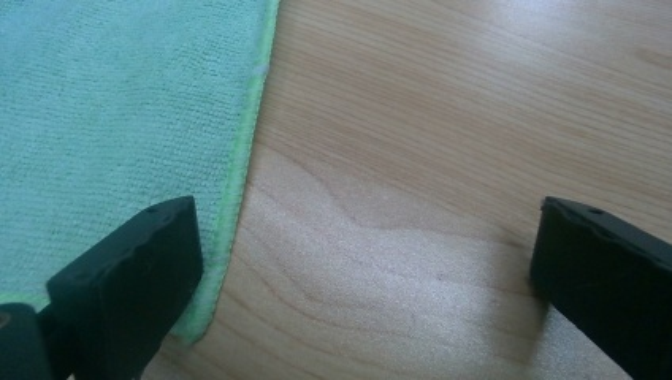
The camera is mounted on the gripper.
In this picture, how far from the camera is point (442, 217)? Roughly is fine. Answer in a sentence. It's roughly 10 cm from the lens.
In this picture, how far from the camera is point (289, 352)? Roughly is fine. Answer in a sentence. It's roughly 9 cm from the lens.
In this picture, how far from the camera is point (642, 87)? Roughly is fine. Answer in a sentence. It's roughly 12 cm from the lens.
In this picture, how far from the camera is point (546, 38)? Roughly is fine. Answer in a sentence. It's roughly 14 cm from the lens.
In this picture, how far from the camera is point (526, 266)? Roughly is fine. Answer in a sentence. It's roughly 10 cm from the lens.
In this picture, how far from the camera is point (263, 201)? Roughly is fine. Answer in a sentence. It's roughly 11 cm from the lens.
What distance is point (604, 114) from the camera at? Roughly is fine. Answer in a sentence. The camera is 12 cm from point (604, 114).
